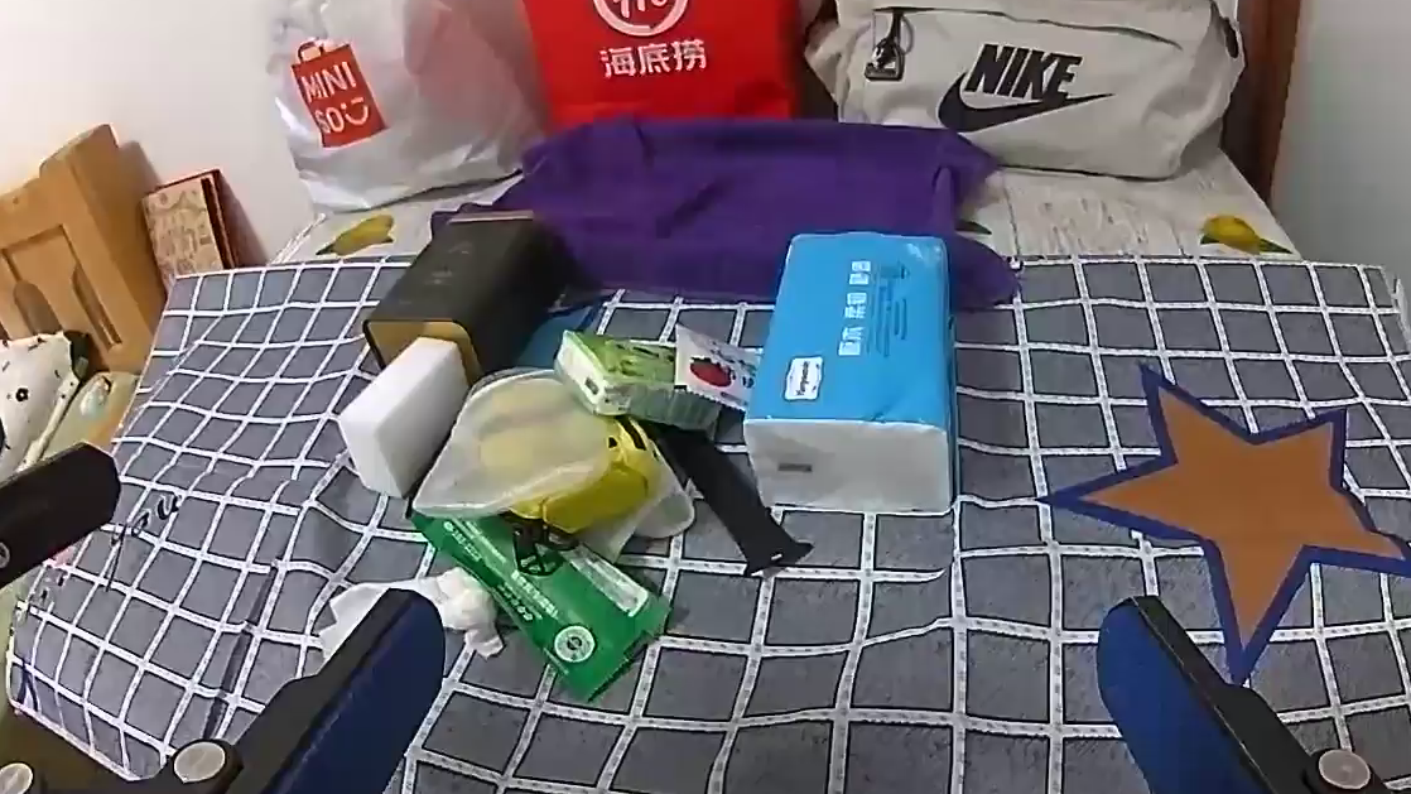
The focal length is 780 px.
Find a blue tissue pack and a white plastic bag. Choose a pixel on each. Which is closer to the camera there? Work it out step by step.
Blue tissue pack: pixel (850, 408), depth ~ 32.7 cm
White plastic bag: pixel (393, 100), depth ~ 58.4 cm
Compare the depths: 32.7 < 58.4
Closer: blue tissue pack
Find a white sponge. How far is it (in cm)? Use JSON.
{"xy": [393, 424], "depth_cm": 36.5}
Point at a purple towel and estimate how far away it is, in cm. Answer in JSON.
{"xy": [694, 208], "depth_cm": 58.1}
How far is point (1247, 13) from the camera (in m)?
0.638
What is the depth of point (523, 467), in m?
0.330
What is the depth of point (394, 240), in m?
0.619
